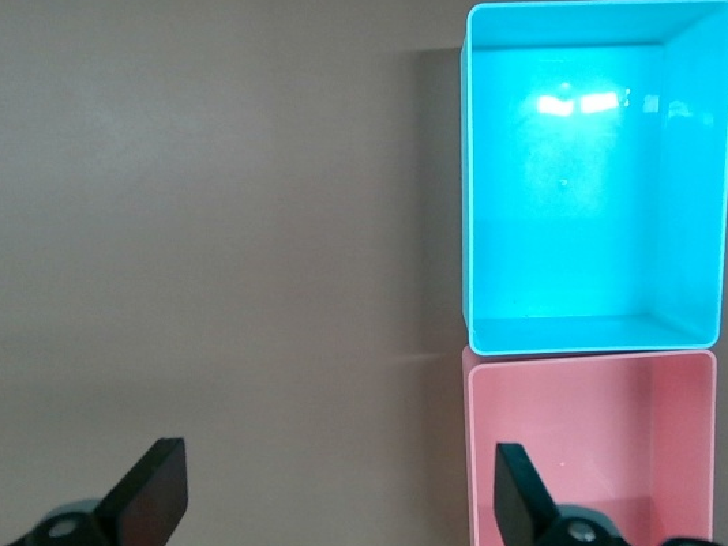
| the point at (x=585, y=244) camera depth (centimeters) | 58.1 |
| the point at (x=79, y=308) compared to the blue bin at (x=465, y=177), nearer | blue bin at (x=465, y=177) |
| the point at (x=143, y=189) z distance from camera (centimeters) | 58.3 |
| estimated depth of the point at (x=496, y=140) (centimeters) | 56.8 |
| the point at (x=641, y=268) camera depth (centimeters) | 58.3 |
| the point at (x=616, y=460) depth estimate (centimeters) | 61.4 |
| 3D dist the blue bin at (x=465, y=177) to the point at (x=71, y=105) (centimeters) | 42.9 |
